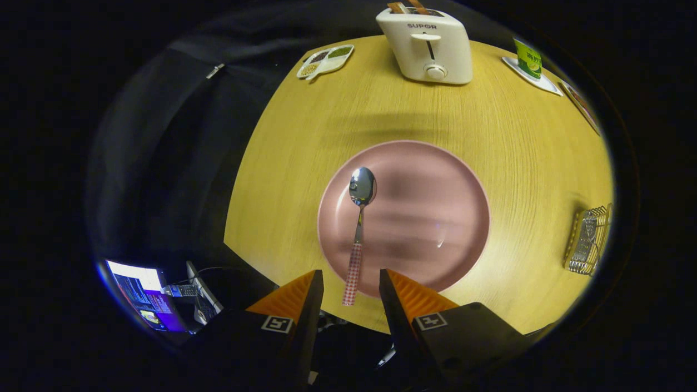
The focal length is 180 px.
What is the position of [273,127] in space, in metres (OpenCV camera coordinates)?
(-0.193, -0.202, 0.405)

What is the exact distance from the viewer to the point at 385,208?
0.234 m

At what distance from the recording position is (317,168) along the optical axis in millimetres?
307

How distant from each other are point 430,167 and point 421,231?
0.302 feet

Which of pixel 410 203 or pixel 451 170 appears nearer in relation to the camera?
pixel 451 170

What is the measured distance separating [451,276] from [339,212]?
6.99 inches

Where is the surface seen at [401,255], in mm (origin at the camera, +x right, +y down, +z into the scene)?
(67, 85, 212)

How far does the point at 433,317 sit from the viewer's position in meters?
0.061

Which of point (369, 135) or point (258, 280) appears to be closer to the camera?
point (369, 135)

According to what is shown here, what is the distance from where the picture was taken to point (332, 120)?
31.6 cm

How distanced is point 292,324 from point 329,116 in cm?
35.6

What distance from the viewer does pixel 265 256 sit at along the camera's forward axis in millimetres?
328

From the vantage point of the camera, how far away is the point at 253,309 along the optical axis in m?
0.073

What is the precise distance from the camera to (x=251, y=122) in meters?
0.686

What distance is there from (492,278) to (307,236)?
285mm

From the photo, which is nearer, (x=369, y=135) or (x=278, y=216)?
(x=369, y=135)

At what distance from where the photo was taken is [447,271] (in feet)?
0.570
